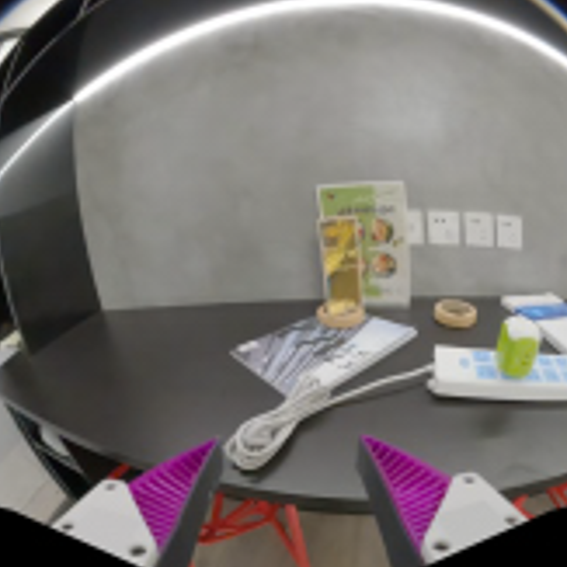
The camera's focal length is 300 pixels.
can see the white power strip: 1.
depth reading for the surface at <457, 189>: 65.9 centimetres.
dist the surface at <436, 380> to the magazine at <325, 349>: 22.4 centimetres.
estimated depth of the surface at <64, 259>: 91.6 centimetres.
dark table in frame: 1.
